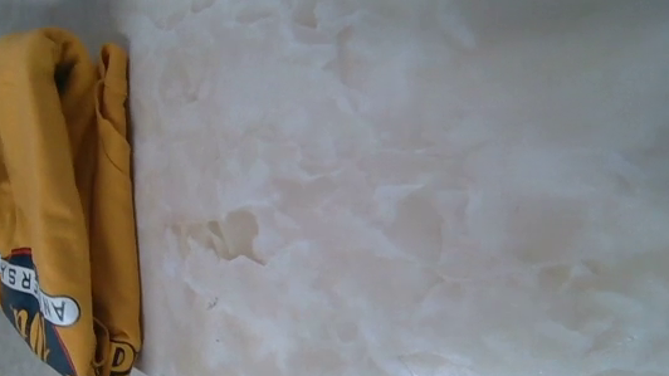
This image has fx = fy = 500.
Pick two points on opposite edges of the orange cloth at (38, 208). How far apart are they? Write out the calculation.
Actual size ≈ 20.1 cm
Opposite edges: (28, 32), (47, 363)
Size in pixels = √((47 − 28)² + (363 − 32)²) = 332 px
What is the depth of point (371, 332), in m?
0.203
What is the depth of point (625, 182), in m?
0.137
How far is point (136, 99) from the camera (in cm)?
29.8
